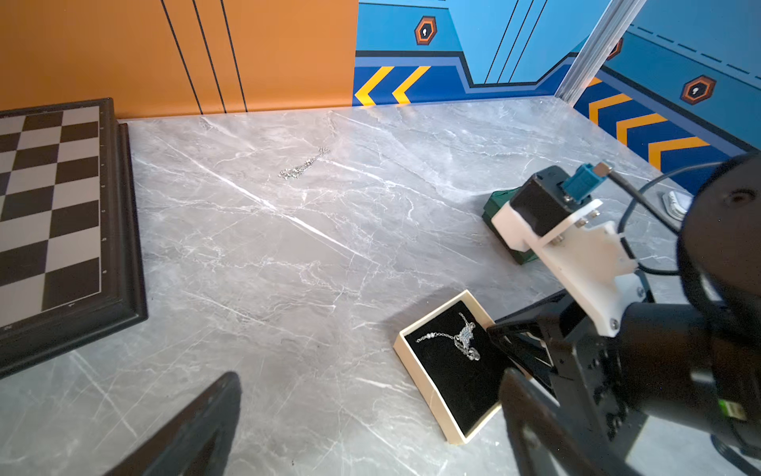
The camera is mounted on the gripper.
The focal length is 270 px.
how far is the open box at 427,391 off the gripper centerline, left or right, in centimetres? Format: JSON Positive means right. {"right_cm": 4.6}
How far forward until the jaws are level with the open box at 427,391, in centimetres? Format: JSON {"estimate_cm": 8.0}
